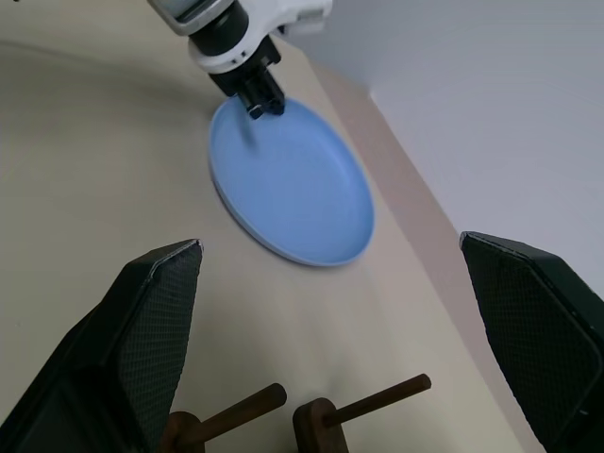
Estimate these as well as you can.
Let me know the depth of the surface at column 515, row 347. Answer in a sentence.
From the lens, the surface at column 515, row 347 is about 0.077 m away.

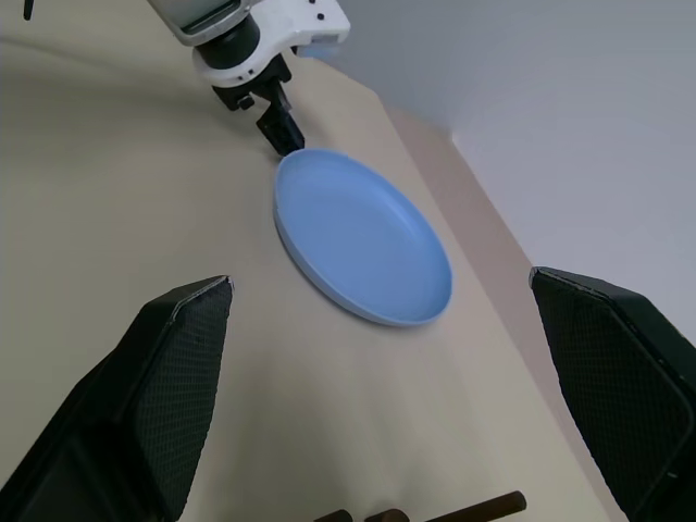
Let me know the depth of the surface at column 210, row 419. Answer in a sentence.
From the lens, the surface at column 210, row 419 is about 0.086 m away.

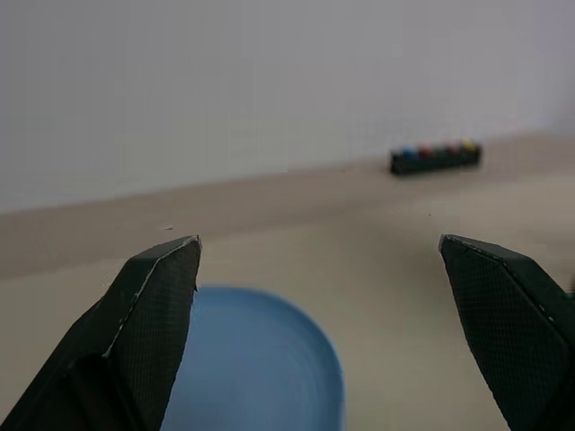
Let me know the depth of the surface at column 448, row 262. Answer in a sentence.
From the lens, the surface at column 448, row 262 is about 0.099 m away.

